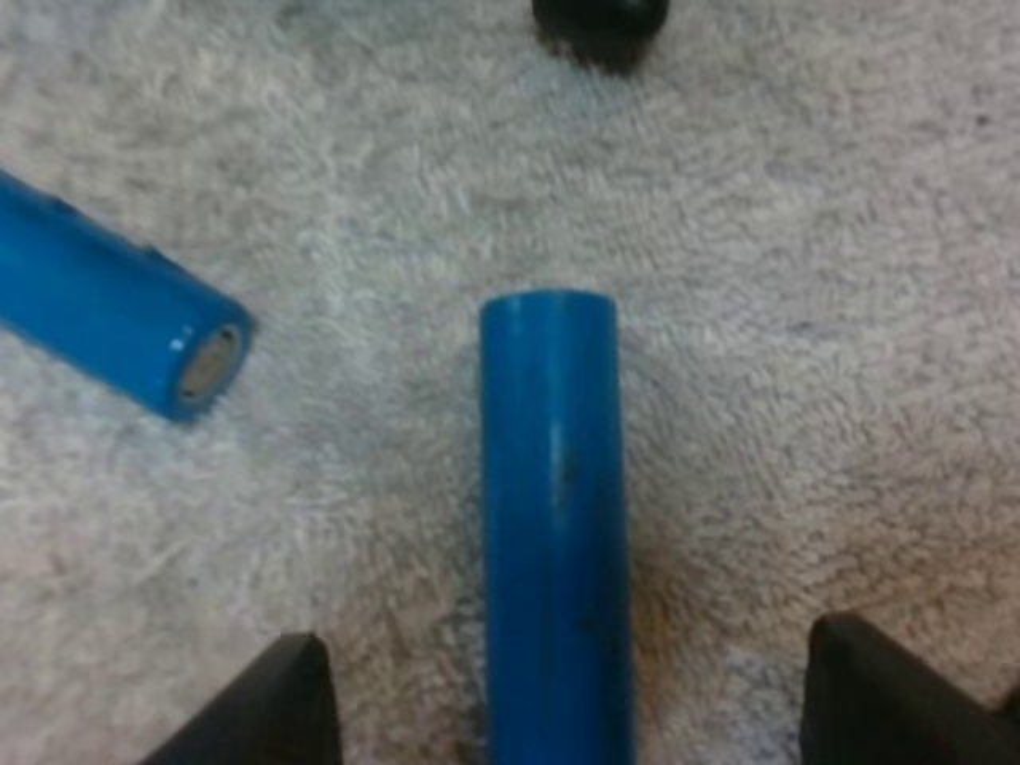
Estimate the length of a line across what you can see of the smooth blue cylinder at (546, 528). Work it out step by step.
Real span ≈ 1.7 cm
Edge pixels: (484, 531), (624, 526)
Span in pixels = √((624 − 484)² + (531 − 526)²) = 140 px
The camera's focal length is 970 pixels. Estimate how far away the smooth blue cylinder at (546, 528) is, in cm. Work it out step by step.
Distance from the camera = focal length × real span / span in pixels = 970 × 1.7 / 140 = 11.8 cm
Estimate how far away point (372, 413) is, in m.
0.13
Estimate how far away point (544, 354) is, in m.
0.12
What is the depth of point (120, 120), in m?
0.14
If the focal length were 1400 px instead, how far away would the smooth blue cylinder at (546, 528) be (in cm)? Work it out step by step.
Distance from the camera = focal length × real span / span in pixels = 1400 × 1.7 / 140 = 17.0 cm
